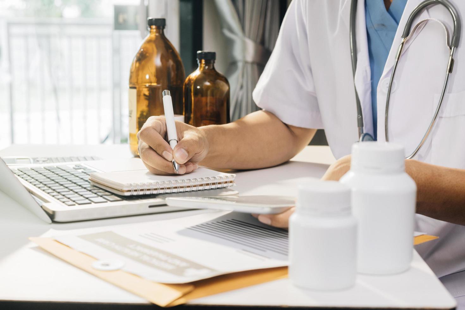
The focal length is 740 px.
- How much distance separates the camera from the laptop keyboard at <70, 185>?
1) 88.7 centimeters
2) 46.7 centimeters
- 1
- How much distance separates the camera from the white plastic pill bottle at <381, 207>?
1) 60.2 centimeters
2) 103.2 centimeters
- 1
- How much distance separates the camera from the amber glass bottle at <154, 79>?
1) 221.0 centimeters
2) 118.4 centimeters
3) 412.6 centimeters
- 2
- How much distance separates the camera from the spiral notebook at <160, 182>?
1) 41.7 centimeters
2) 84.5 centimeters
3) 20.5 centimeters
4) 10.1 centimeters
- 2
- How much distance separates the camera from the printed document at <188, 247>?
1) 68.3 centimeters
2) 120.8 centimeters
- 1
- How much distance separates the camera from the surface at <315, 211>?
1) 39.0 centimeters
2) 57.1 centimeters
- 2
